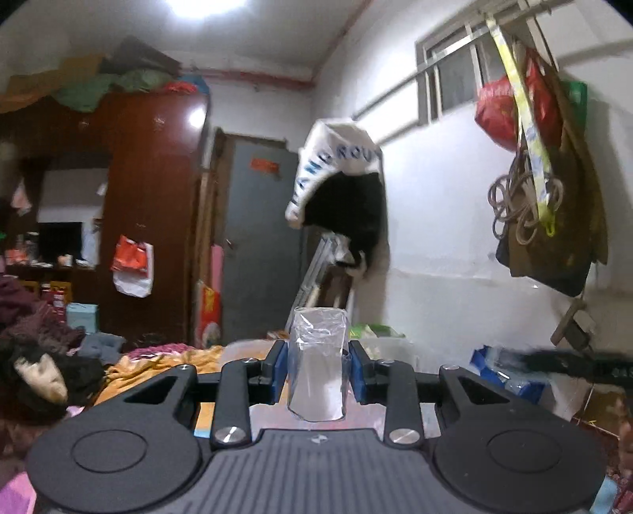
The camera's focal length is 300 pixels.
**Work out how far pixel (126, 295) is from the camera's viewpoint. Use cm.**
It's roughly 205.5 cm from the lens.

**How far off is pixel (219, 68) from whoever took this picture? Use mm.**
2412 mm or so.

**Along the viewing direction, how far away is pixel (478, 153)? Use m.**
0.870 m.

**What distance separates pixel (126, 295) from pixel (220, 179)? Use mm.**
Estimated: 1400 mm.

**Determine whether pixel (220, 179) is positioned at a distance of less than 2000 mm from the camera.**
Nope.

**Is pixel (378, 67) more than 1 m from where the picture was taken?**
Yep.

